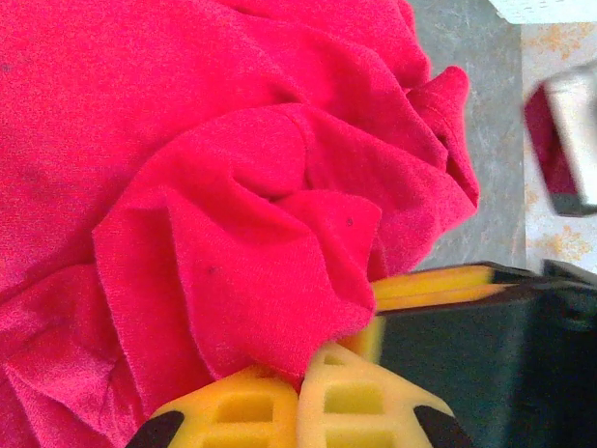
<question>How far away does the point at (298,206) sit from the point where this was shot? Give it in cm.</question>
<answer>12.1 centimetres</answer>
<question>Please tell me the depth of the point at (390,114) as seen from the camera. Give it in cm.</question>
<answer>17.6 centimetres</answer>
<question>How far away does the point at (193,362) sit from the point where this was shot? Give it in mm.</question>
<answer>100 millimetres</answer>
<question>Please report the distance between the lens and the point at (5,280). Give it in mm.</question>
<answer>103 millimetres</answer>
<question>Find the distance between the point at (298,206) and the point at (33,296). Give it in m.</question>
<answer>0.081 metres</answer>
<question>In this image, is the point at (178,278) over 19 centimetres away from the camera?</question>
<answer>no</answer>
